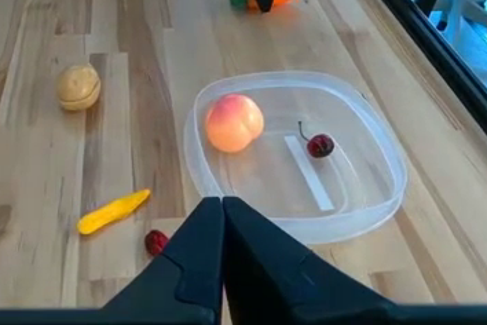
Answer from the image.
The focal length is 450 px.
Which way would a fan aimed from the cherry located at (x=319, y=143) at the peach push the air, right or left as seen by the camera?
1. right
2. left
2.
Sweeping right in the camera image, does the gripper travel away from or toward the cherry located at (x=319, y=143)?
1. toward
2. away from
1.
